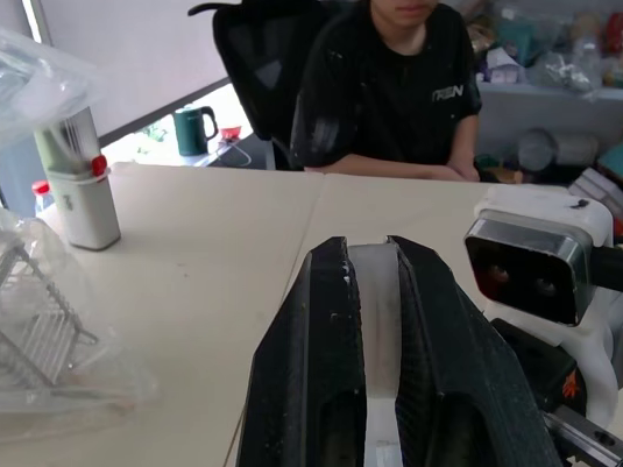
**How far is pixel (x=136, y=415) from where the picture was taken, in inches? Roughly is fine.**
Depth: 14 inches.

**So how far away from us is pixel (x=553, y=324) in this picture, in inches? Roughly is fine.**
Around 7 inches.

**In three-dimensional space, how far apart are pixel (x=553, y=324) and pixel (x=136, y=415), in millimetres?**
Roughly 316 millimetres.

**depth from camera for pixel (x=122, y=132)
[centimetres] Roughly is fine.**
It's 118 centimetres away.

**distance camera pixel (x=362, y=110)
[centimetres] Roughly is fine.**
I'd say 94 centimetres.

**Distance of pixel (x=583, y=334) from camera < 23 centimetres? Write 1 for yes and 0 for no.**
1

